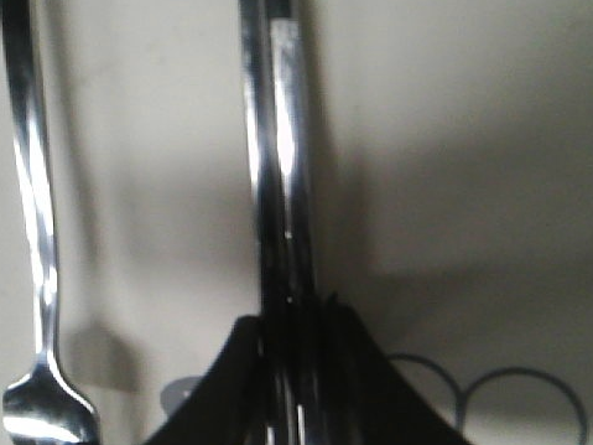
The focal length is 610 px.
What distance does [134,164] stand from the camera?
0.123 metres

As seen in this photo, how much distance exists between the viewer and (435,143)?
107 millimetres

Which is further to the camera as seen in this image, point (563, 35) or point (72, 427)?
point (72, 427)

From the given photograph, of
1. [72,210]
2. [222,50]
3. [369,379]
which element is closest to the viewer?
[369,379]

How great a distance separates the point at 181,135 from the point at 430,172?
4.8cm

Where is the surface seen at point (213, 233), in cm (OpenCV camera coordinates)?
(-1.7, 0.2, 12.4)

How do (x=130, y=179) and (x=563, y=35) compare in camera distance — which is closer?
(x=563, y=35)

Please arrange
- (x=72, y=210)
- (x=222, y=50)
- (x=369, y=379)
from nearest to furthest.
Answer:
(x=369, y=379) → (x=222, y=50) → (x=72, y=210)

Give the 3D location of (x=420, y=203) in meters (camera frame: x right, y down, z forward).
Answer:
(0.022, -0.003, 0.111)

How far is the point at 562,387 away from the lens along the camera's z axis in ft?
0.381

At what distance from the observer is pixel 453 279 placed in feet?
0.376

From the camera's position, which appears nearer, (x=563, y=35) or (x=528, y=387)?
(x=563, y=35)

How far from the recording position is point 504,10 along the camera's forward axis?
9.7 centimetres

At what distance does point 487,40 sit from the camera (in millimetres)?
99

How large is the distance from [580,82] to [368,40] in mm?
35

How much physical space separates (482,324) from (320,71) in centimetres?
5.6

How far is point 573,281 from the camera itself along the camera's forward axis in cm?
10.9

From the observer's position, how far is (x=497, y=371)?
119mm

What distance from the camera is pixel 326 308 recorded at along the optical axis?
0.118m

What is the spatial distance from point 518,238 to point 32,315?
0.350 ft

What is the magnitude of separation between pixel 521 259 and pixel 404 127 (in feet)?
0.103

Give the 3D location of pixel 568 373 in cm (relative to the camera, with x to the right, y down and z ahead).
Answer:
(5.0, 2.7, 11.5)
